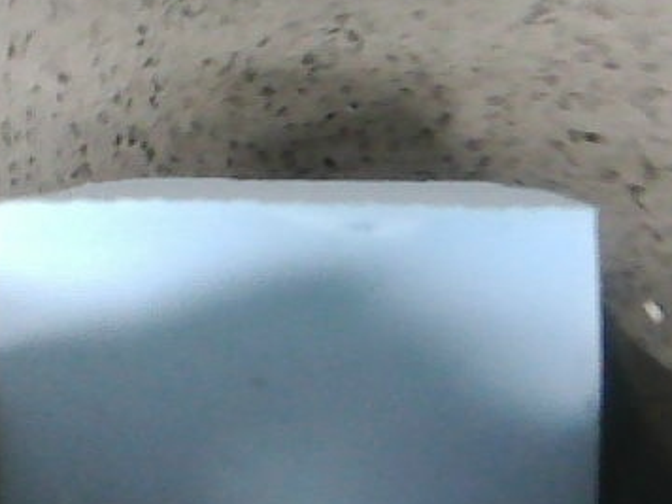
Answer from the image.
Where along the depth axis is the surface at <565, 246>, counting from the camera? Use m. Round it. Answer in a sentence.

Along the camera's viewing axis, the surface at <565, 246> is 0.09 m out.

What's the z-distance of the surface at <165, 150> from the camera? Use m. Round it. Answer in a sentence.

Along the camera's viewing axis, the surface at <165, 150> is 0.16 m out.

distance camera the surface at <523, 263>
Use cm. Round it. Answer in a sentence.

From the lens, the surface at <523, 263> is about 9 cm away.

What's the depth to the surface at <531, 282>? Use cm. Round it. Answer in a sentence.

The camera is separated from the surface at <531, 282> by 9 cm.

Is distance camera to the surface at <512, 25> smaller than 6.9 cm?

no

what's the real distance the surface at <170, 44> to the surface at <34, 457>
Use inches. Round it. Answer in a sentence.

The direct distance between the surface at <170, 44> and the surface at <34, 457> works out to 4 in.

